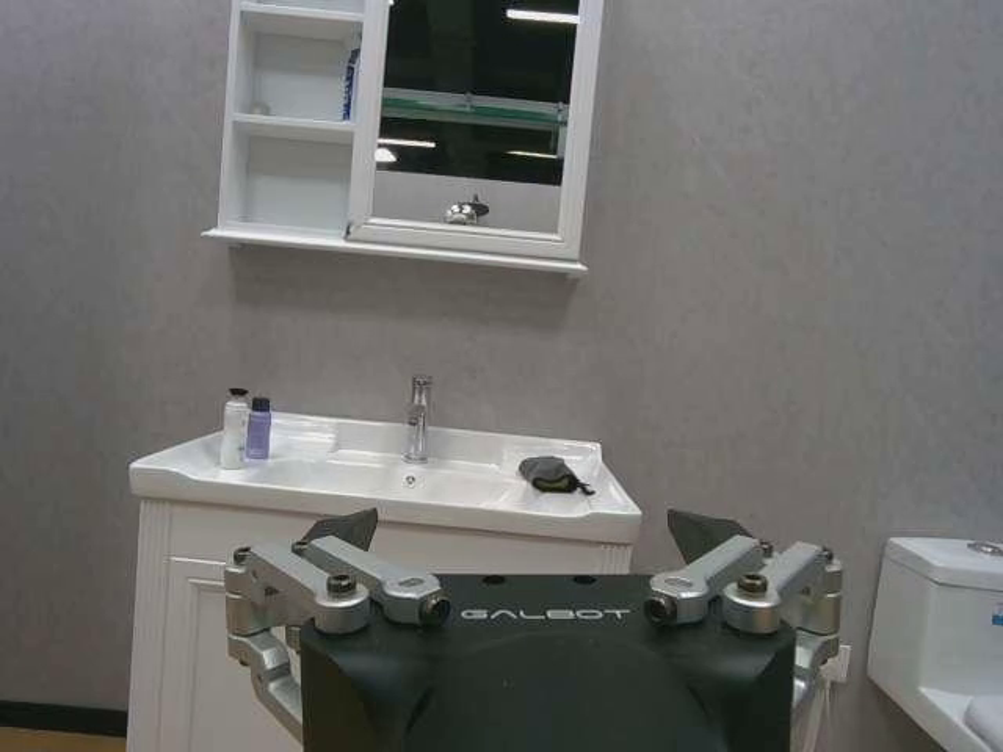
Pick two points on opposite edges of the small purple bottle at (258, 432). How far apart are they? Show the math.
Real span ~ 11.6 cm
Edge pixels: (257, 458), (260, 397)
Apparent span = sqrt((260 - 257)**2 + (458 - 397)**2) = 61 px
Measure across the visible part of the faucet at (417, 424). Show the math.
Real span ~ 18.0 cm
Edge pixels: (415, 463), (421, 377)
Apparent span = sqrt((421 - 415)**2 + (463 - 377)**2) = 86 px
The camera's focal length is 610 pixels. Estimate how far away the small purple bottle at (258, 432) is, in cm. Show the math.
Distance from the camera = focal length * real span / apparent span = 610 * 11.6 / 61 = 116.0 cm
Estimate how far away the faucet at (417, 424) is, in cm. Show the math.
Distance from the camera = focal length * real span / apparent span = 610 * 18.0 / 86 = 127.7 cm
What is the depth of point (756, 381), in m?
1.300
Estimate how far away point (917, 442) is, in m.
1.300
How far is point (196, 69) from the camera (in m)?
1.278
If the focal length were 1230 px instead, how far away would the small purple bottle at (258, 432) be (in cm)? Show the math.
Distance from the camera = focal length * real span / apparent span = 1230 * 11.6 / 61 = 233.9 cm
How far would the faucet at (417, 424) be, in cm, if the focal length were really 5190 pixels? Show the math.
Distance from the camera = focal length * real span / apparent span = 5190 * 18.0 / 86 = 1086.3 cm
